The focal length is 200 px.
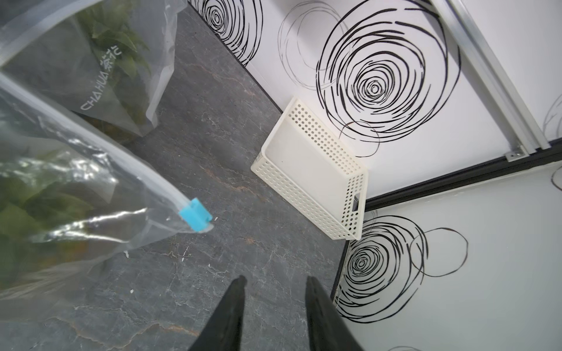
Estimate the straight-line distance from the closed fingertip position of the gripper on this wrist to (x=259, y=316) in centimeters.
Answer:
36.1

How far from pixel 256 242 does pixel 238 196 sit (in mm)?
106

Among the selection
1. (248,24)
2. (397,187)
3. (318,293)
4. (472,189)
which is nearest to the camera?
(318,293)

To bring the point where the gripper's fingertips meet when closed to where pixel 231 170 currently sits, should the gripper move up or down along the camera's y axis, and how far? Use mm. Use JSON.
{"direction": "up", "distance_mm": 61}

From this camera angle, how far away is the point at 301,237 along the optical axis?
0.511 metres

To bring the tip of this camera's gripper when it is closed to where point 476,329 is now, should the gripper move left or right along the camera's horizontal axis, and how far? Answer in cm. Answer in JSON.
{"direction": "right", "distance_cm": 32.5}

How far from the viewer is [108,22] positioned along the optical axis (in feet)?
0.679

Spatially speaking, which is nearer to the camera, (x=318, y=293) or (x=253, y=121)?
(x=318, y=293)

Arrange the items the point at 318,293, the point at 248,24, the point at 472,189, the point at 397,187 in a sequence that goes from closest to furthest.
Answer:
the point at 318,293 < the point at 472,189 < the point at 248,24 < the point at 397,187

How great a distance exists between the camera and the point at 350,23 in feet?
1.501

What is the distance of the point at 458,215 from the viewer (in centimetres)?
46.9

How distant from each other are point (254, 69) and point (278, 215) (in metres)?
0.450

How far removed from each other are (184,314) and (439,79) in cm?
67.3

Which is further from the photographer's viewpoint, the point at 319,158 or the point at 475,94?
the point at 319,158

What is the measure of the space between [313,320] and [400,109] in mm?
571

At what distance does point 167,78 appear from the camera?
0.279 m

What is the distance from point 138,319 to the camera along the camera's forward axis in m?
0.292

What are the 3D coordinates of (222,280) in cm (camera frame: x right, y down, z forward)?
(-10.2, 18.7, 37.3)

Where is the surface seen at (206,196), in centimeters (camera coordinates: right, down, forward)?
(-14.5, 4.4, 41.1)

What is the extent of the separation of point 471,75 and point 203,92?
1.964ft

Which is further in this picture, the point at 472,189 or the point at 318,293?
the point at 472,189

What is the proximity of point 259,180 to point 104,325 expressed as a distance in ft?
1.152

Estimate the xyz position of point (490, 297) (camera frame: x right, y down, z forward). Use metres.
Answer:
(0.365, 0.195, 0.331)

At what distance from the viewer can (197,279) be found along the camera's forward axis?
351 millimetres

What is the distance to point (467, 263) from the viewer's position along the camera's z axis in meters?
0.389

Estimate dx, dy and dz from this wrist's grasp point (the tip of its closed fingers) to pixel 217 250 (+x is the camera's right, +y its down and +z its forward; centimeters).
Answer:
(-11.5, 9.0, 29.1)

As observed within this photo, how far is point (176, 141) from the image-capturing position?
1.367ft
